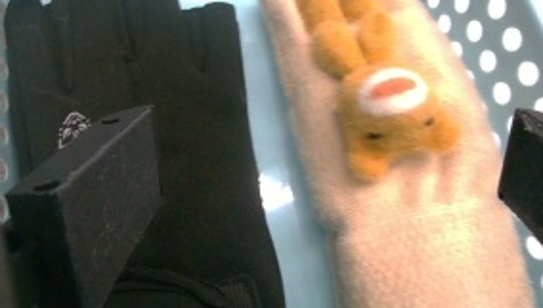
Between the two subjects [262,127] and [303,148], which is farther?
[262,127]

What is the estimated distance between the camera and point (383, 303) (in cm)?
14.2

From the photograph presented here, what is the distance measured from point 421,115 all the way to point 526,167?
5.3 centimetres

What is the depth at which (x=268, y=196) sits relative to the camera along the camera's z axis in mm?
187

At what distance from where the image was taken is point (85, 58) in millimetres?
174

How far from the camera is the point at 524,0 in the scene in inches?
5.57

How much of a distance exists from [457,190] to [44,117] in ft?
0.521

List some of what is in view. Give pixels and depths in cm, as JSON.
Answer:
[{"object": "cream fleece glove", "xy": [434, 274], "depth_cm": 14.2}, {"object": "basket", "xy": [513, 25], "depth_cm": 14.8}, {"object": "black glove", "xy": [188, 119], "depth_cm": 16.4}, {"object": "orange plush animal", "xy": [379, 102], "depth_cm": 13.9}]

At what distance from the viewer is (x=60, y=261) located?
71mm

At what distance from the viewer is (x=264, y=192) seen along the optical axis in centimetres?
18.7

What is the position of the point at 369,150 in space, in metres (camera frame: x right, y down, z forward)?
(0.035, -0.001, 0.146)

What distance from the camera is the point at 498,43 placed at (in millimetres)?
156

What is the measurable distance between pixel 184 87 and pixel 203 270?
0.237 ft

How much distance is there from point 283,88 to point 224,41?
34 mm

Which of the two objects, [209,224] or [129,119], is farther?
[209,224]

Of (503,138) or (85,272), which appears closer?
(85,272)

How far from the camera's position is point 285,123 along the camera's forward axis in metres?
0.200

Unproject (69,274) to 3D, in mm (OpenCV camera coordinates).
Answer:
(-33, 20, 72)
